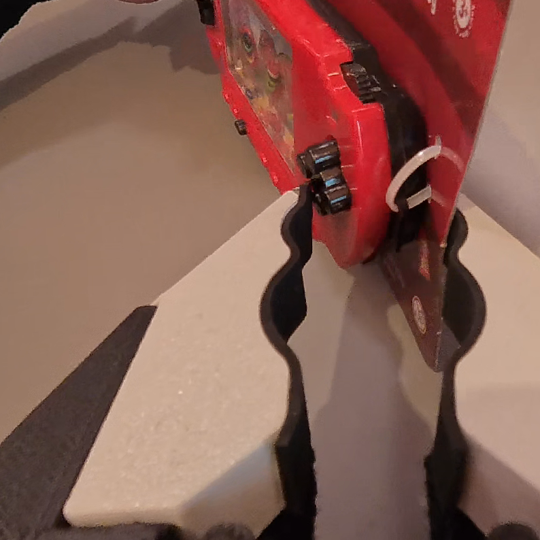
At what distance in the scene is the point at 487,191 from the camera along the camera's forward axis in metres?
0.185

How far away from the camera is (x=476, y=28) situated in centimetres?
8.8

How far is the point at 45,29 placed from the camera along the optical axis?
18.17 inches

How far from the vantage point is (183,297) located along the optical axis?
100 mm

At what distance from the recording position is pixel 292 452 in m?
0.074
